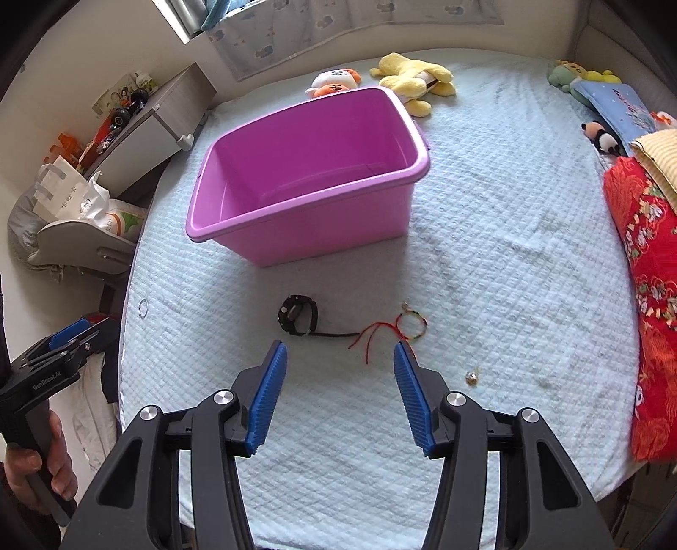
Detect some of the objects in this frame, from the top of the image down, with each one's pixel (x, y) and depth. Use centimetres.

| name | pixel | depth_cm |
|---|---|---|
| yellow plush toy | [410, 79] | 47.2 |
| orange and white plush toy | [333, 81] | 56.5 |
| pink plastic bin | [331, 173] | 53.6 |

